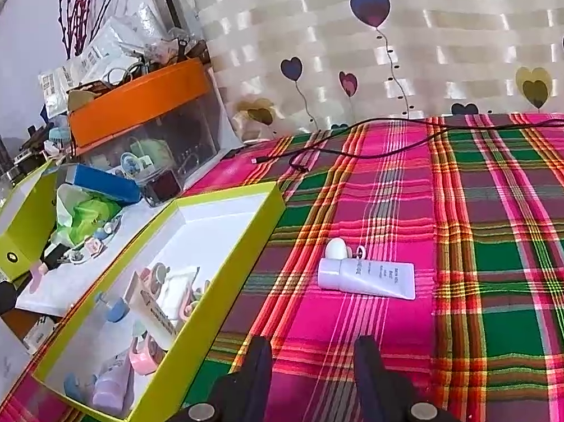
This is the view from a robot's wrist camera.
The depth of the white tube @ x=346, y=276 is 23.8 centimeters.
